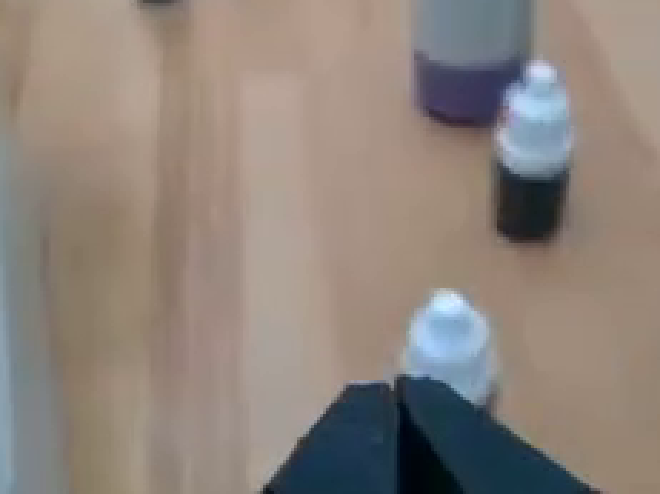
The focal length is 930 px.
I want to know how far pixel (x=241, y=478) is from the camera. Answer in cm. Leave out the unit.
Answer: 20.6
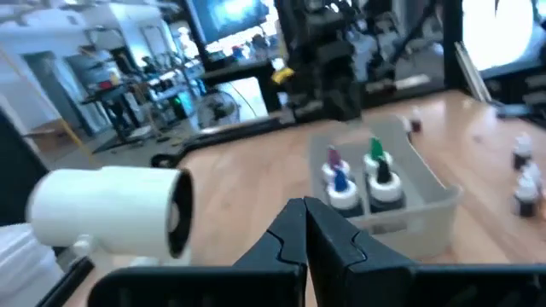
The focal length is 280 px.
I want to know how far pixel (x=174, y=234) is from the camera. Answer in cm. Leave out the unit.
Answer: 35.2
